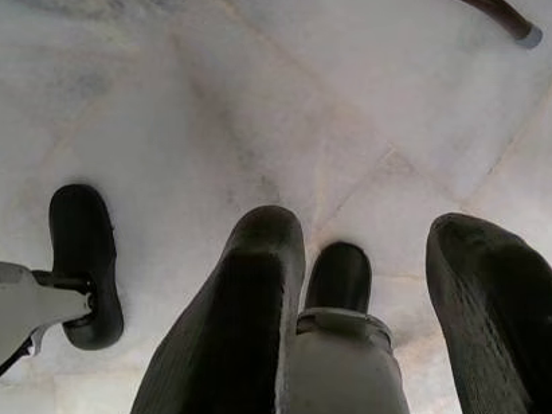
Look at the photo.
Q1. In the actual world, the point at (19, 98) is how far from the point at (323, 38)?
A1. 38.7 cm

Q2. Estimate how far from the lens the point at (116, 226) is.
A2. 68.3 cm

Q3. What's the camera's distance to the point at (19, 98)?
A3. 69.5 cm

Q4. At what distance from the camera does the point at (468, 82) appear?
A4. 63.1 cm

Q5. Find the distance between the point at (323, 38) and the camera.
A5. 65.0 cm

